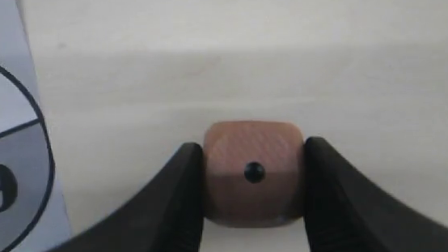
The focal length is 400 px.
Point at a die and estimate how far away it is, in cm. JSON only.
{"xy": [254, 156], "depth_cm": 11.0}
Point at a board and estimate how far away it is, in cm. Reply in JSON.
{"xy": [7, 166], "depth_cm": 18.3}
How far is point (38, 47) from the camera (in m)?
0.183
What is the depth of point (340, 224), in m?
0.081
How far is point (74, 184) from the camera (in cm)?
18.7
